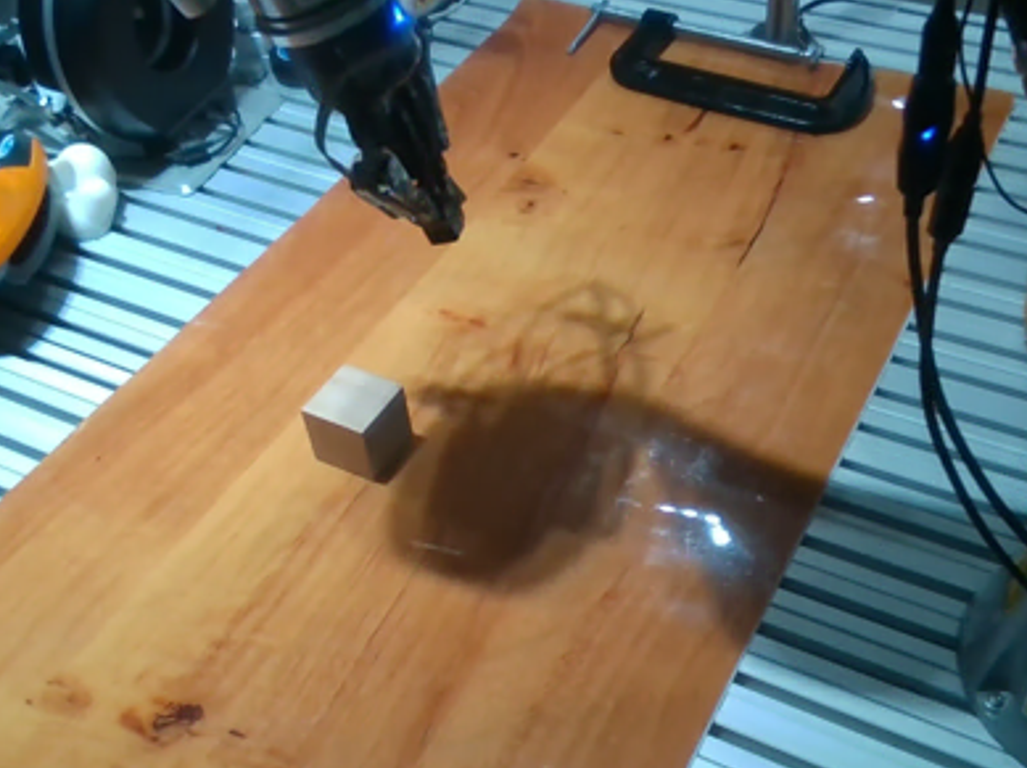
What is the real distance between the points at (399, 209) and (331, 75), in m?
0.103
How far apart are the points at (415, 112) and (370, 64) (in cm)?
6.8
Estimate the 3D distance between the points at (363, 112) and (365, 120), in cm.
0.5
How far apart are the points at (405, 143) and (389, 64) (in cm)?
5.9
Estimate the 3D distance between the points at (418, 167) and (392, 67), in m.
0.075
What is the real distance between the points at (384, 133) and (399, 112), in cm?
1.9
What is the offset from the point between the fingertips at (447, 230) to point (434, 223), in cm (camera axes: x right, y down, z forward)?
-0.5, 0.0, -2.9
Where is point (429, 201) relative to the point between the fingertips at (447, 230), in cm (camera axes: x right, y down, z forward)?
-0.8, -1.2, -3.9
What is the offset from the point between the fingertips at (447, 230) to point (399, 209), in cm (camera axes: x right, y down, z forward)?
-2.4, -0.3, -5.6
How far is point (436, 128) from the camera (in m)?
0.829
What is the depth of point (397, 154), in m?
0.777
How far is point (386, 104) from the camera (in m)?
0.766
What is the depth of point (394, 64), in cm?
73.5
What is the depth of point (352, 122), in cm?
75.0
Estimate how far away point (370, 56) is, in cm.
72.2
